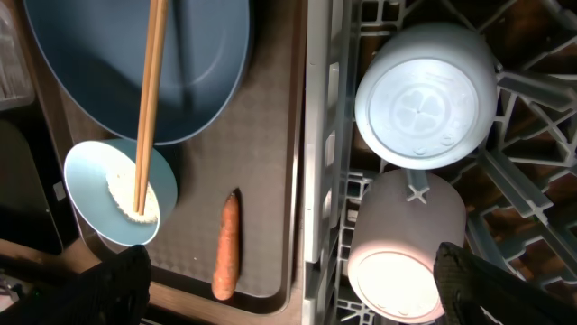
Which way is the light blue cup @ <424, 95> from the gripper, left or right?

right

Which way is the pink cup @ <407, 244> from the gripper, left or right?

right

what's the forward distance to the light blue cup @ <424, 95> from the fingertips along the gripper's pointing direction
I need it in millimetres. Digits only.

72

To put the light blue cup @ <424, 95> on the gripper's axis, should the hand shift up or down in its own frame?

up

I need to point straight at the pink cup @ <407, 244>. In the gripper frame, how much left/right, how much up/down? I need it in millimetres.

right: 64; down: 33

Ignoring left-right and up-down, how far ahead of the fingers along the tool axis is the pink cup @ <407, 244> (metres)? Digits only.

0.051

